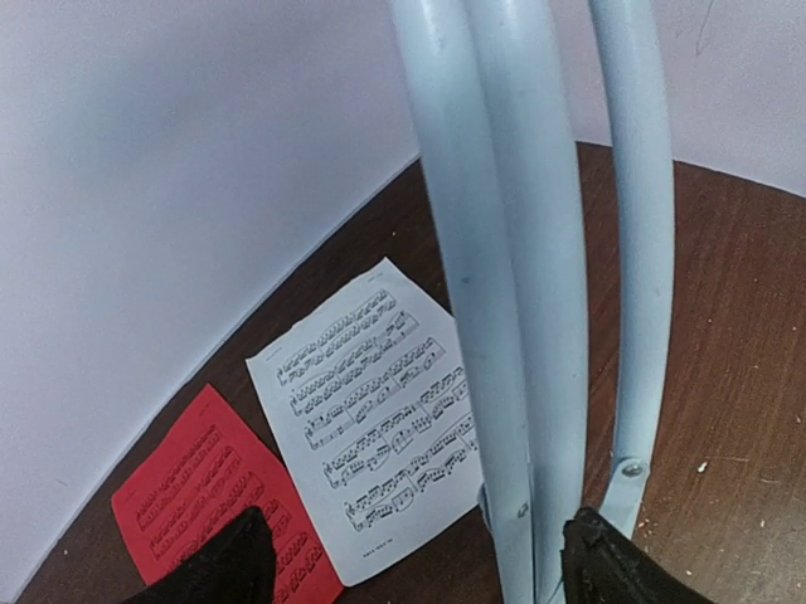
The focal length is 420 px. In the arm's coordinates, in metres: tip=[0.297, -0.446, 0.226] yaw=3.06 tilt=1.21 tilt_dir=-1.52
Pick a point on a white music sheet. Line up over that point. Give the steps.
White music sheet: at (362, 386)
Where the gripper would land: (517, 597)
Offset right in the image: about -0.126 m
Offset up in the image: about 0.198 m
Image right, in the arm's axes = (cos(yaw), sin(yaw)) = (cos(3.06), sin(3.06)) = (-0.997, 0.082)
Image up, in the arm's axes = (-sin(yaw), cos(yaw)) = (-0.082, -0.997)
Move = offset right * image right + offset up * image up = -0.126 * (-0.997, 0.082) + 0.198 * (-0.082, -0.997) = (0.109, -0.208) m
Goal = tip + move = (0.297, -0.446) + (0.109, -0.208) = (0.406, -0.654) m
Distance to move = sqrt(0.109^2 + (-0.208)^2) = 0.235 m
Lined up to begin with (within 0.02 m)? 0.235 >= 0.02, so no
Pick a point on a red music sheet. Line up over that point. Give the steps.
Red music sheet: at (210, 471)
Where the gripper would land: (517, 597)
Offset right in the image: about -0.298 m
Offset up in the image: about 0.122 m
Image right, in the arm's axes = (cos(yaw), sin(yaw)) = (cos(3.06), sin(3.06)) = (-0.997, 0.082)
Image up, in the arm's axes = (-sin(yaw), cos(yaw)) = (-0.082, -0.997)
Move = offset right * image right + offset up * image up = -0.298 * (-0.997, 0.082) + 0.122 * (-0.082, -0.997) = (0.287, -0.146) m
Goal = tip + move = (0.297, -0.446) + (0.287, -0.146) = (0.584, -0.592) m
Distance to move = sqrt(0.287^2 + (-0.146)^2) = 0.322 m
Lined up to begin with (within 0.02 m)? 0.322 >= 0.02, so no
